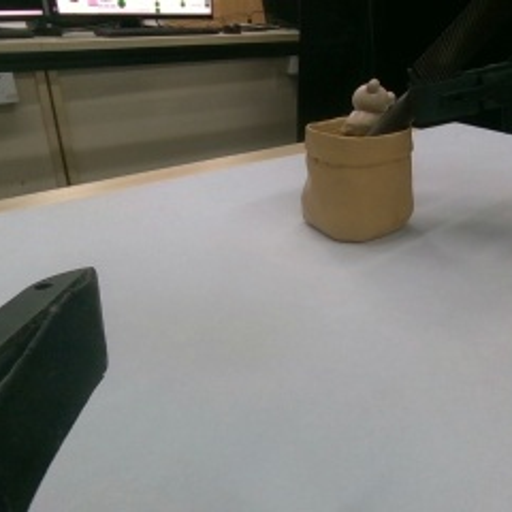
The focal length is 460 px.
- the tan pot width across: 2.9 inches
